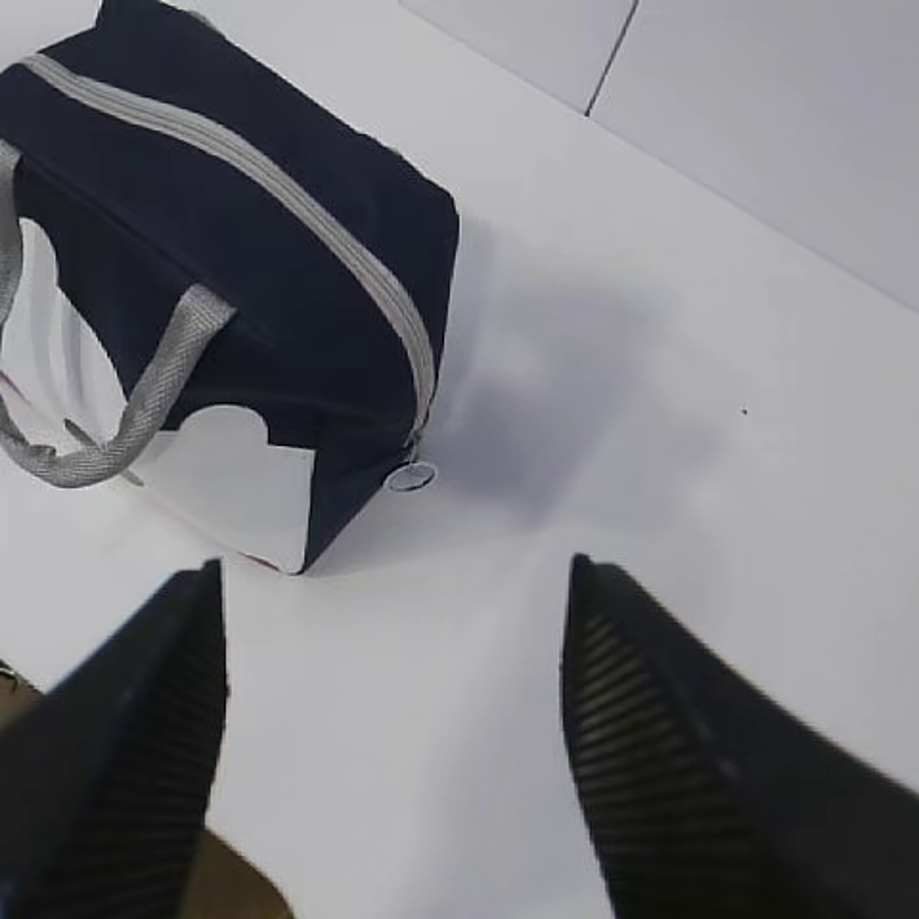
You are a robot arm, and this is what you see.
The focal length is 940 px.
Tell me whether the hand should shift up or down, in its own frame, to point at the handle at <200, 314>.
Move down.
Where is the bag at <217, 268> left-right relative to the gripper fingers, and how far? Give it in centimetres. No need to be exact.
Estimate: 6 centimetres to the left.
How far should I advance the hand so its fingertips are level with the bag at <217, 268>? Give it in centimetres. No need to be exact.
24 centimetres ahead.
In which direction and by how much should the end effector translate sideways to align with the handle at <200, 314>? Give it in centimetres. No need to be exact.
Roughly 7 centimetres to the left.
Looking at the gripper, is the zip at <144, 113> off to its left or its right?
The zip at <144, 113>? left.
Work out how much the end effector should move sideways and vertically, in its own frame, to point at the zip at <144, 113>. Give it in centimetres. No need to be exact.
It's 10 centimetres to the left and 3 centimetres up.
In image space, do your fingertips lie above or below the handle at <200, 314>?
In the 2D image, the fingertips are below the handle at <200, 314>.
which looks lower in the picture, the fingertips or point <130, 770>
In the picture, point <130, 770> appears lower than the fingertips.
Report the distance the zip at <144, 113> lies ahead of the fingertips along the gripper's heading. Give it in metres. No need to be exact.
0.31 metres forward.
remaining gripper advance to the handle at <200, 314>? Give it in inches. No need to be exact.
About 9 inches.
